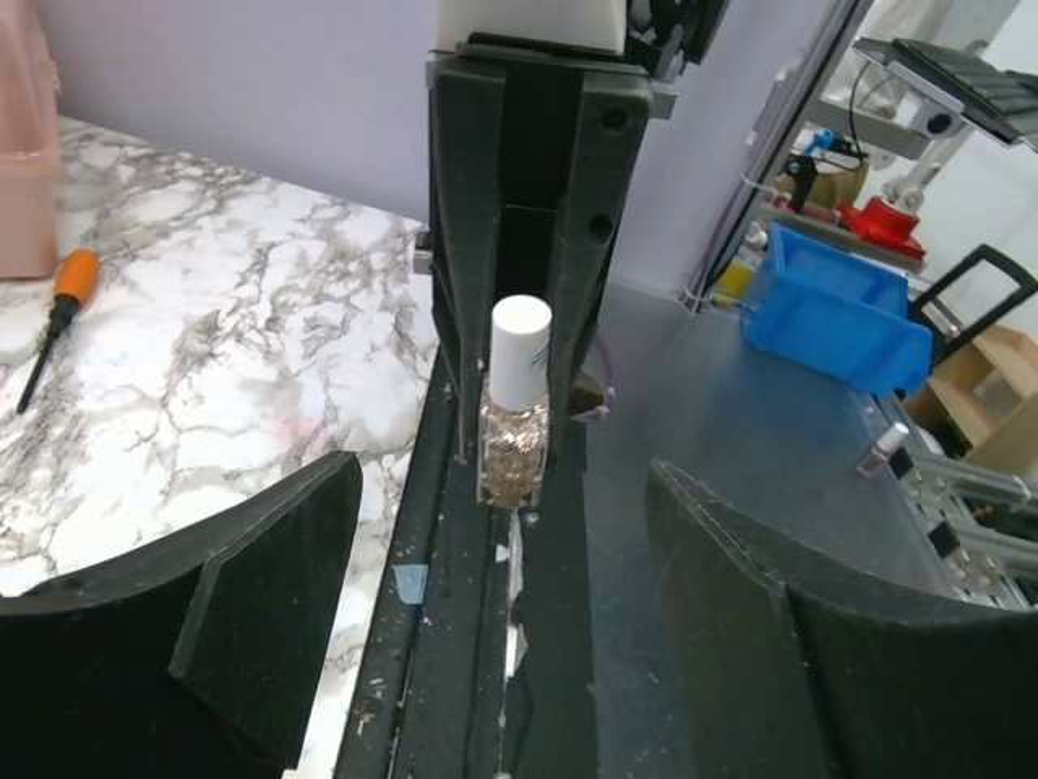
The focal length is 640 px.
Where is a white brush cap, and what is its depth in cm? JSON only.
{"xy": [521, 320], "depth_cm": 16.6}
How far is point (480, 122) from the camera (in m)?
0.189
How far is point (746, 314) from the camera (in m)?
0.900
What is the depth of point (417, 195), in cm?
84.6
